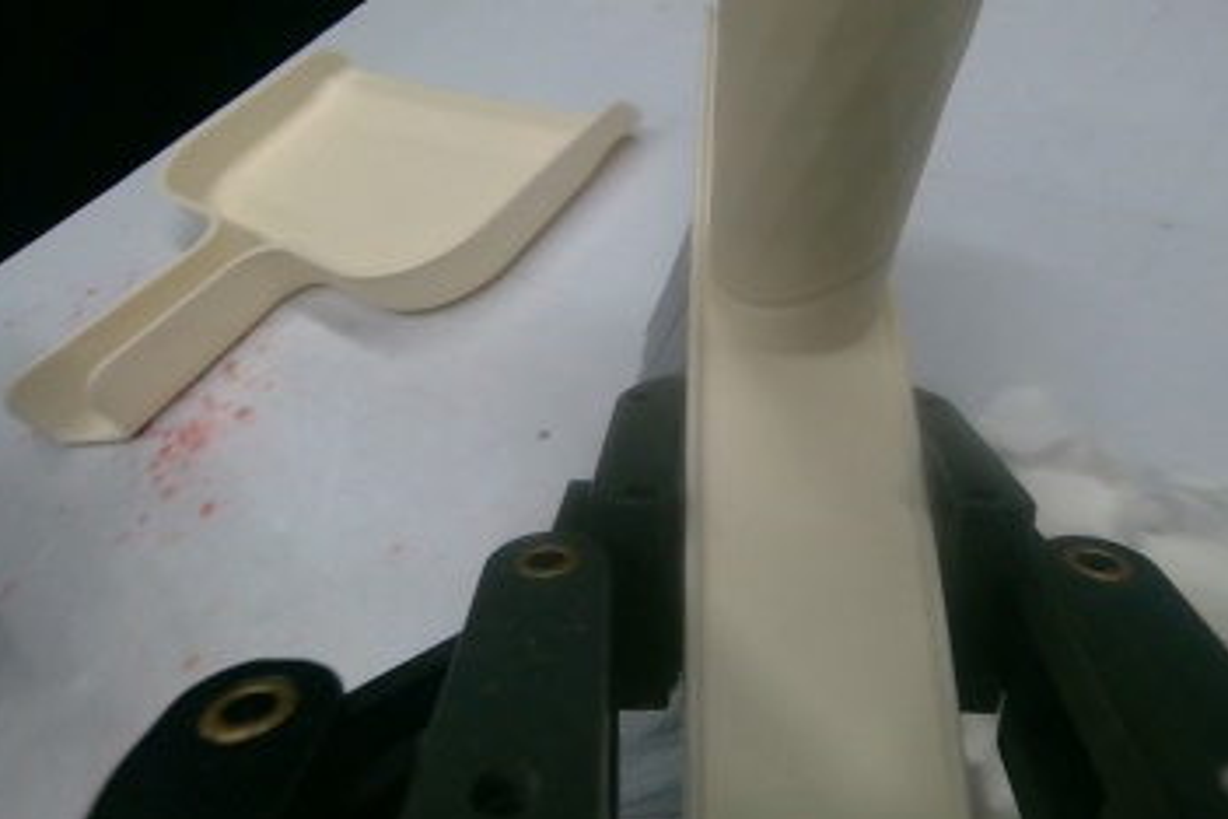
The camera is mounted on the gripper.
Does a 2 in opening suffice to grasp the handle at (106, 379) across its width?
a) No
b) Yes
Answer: b
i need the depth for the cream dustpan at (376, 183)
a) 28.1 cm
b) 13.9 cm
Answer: a
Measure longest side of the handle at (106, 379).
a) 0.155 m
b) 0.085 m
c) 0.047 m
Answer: b
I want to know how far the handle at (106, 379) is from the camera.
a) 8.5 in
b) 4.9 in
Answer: a
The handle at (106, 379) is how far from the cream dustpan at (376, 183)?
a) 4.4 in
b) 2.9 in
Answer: a
